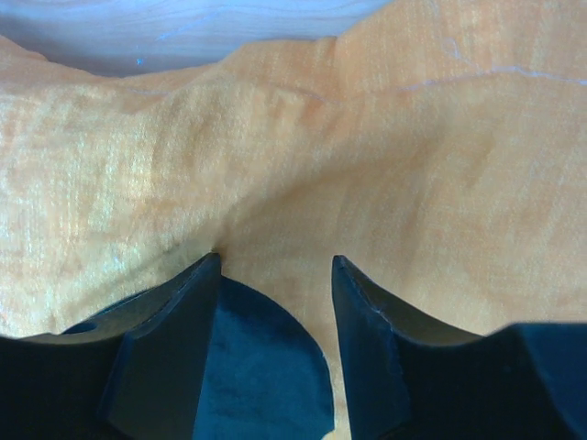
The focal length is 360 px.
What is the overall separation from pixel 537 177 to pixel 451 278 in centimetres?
5.5

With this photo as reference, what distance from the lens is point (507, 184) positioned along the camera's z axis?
150 mm

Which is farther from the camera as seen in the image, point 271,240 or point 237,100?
point 271,240

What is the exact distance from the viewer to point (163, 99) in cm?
12.7

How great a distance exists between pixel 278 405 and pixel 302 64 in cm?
15.9

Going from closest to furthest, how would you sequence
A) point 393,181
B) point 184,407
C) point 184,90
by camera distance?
point 184,407 → point 184,90 → point 393,181

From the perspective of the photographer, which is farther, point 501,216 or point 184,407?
point 501,216

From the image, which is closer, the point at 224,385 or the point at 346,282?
the point at 346,282

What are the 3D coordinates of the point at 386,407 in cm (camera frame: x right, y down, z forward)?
(1.9, 3.8, 7.0)

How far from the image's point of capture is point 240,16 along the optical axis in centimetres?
16.6

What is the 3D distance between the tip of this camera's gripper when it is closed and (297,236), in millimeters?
15

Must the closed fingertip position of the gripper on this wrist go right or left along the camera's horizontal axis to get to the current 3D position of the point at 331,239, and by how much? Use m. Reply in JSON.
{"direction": "right", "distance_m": 0.024}

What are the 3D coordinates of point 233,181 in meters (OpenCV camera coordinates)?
(-0.022, -0.014, 0.137)

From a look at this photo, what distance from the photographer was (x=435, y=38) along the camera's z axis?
14.2 centimetres

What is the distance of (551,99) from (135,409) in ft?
0.575

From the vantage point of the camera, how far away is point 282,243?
0.154 metres

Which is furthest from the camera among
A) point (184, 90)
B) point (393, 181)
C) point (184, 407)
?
point (393, 181)

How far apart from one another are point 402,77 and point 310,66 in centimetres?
3.8

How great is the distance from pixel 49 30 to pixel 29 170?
0.376 feet

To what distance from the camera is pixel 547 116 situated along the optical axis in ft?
0.468

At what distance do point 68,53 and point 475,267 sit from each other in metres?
0.236

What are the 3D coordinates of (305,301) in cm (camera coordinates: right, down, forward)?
(0.7, 3.8, 16.2)

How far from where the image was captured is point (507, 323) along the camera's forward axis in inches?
6.41

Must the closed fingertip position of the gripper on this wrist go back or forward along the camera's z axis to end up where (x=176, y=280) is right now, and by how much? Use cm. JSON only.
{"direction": "back", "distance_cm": 3.6}

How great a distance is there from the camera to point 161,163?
128mm

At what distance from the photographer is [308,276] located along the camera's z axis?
0.521 ft

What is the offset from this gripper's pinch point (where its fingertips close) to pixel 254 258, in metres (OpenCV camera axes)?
(-0.010, -0.002, 0.008)
